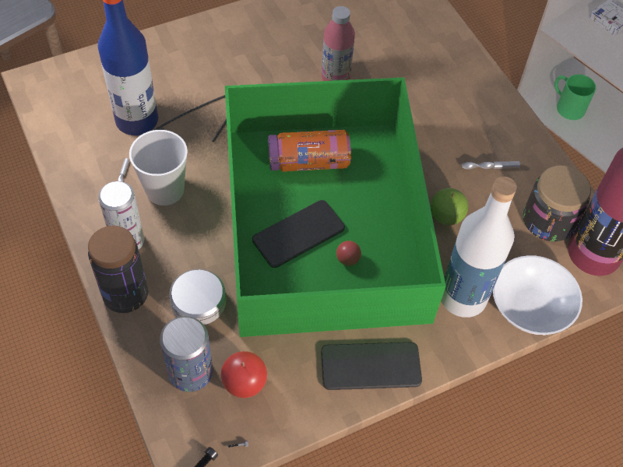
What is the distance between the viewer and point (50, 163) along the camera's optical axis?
60.19 inches

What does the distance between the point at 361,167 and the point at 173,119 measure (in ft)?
1.130

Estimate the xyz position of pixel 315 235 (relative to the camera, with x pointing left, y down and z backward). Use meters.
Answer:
(-0.006, 0.003, -1.458)

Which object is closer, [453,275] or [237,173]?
[453,275]

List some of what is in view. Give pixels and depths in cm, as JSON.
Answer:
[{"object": "jar", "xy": [309, 150], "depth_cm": 148.7}]

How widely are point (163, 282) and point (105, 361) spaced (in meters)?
0.792

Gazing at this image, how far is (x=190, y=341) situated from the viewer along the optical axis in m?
1.228

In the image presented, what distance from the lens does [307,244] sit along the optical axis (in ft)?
4.750

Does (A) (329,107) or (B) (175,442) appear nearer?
(B) (175,442)

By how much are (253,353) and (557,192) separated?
0.539 m

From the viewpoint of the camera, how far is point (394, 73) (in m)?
1.667

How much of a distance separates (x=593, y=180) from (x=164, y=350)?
1609 mm

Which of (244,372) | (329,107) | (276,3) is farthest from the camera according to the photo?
(276,3)

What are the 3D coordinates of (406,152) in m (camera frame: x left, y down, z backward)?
(-0.158, -0.136, -1.499)

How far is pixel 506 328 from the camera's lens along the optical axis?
4.568ft

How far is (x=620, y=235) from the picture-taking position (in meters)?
1.346

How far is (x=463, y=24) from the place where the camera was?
5.714 ft

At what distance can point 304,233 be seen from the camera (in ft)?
4.786
